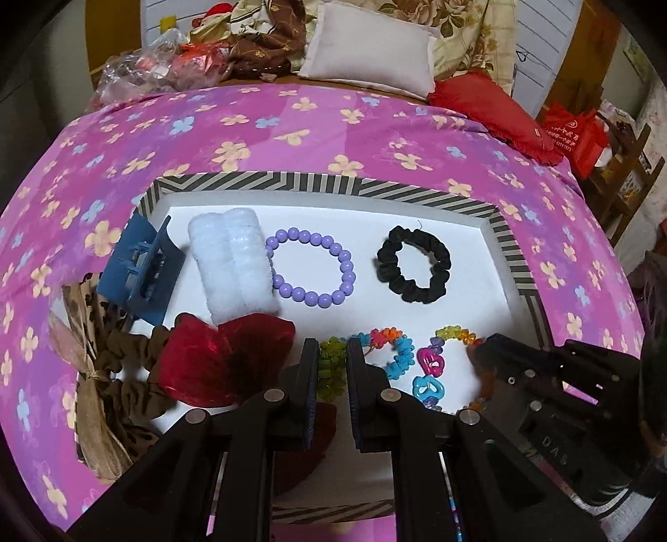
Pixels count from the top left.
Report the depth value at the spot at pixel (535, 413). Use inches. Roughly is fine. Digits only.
3
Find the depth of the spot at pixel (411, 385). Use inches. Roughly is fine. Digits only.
6
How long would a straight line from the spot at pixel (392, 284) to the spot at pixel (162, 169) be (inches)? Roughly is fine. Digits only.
11
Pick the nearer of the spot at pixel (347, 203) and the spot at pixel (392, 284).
spot at pixel (392, 284)
